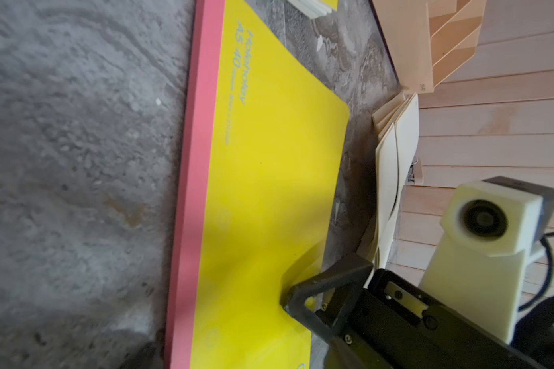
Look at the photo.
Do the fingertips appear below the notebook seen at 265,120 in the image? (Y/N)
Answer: Y.
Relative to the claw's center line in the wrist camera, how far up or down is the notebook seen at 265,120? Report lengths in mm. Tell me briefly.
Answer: Go 62 mm up.
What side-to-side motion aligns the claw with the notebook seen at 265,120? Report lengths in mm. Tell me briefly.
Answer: My estimate is 10 mm to the right.
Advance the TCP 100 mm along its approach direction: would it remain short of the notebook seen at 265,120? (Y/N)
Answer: N
